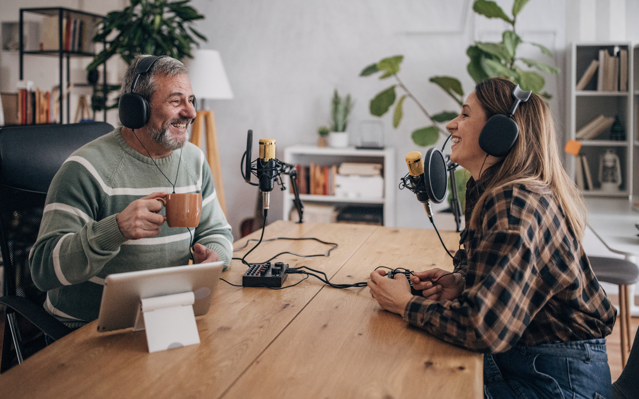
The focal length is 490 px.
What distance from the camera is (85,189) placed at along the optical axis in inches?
52.9

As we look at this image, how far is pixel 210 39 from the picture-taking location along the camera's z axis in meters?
3.99

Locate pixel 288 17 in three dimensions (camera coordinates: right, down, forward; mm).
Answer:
(-241, -1408, 3824)

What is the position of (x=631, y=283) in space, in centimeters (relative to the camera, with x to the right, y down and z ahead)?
(131, 35, 207)

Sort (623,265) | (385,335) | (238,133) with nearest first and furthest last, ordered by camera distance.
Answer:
(385,335) < (623,265) < (238,133)

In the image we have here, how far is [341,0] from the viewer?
12.2 feet

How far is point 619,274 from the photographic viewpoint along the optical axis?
82.6 inches

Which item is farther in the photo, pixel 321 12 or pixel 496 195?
pixel 321 12

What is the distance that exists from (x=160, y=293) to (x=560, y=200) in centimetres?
89

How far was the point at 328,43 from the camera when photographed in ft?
12.3

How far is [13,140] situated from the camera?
1.43 m

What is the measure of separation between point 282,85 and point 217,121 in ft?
2.08

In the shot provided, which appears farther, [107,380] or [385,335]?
[385,335]

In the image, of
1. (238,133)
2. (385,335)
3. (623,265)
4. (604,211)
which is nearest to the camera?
(385,335)

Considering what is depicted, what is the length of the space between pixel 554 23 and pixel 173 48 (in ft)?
8.51

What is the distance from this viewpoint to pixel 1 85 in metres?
4.15

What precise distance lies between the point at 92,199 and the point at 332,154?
2.59 metres

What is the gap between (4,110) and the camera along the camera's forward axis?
349 centimetres

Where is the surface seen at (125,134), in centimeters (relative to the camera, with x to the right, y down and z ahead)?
(-60, -20, 153)

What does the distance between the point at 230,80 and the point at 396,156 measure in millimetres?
1470

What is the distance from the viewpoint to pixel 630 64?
3053 millimetres

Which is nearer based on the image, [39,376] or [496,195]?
[39,376]

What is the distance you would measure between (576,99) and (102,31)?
3.49 m
